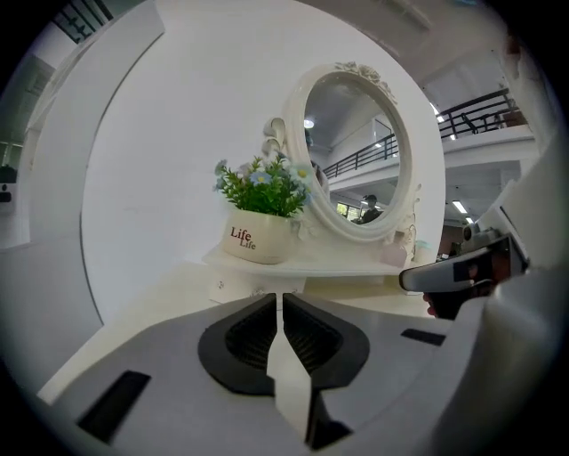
Prompt: how much farther is the raised shelf at (312,265) compared to the spot at pixel (275,173)
[m]
Response: 0.054

Prompt: How far is the spot at pixel (348,281) from the flower pot at (258,238)? [m]
Response: 0.323

Prompt: What distance is the flower pot at (258,238) from the camera at? [m]
Response: 0.195

Prompt: Ranking the spot at pixel (212,300) and the spot at pixel (363,248) by distance from the camera, which comes out farther?
Response: spot at pixel (363,248)

Prompt: Tell me how far into the scene the spot at pixel (386,200) sits, measured from the camera. [m]
Response: 0.398

Prompt: Is it the case that the spot at pixel (175,280) lies farther from the camera than the spot at pixel (348,281)?
Response: no

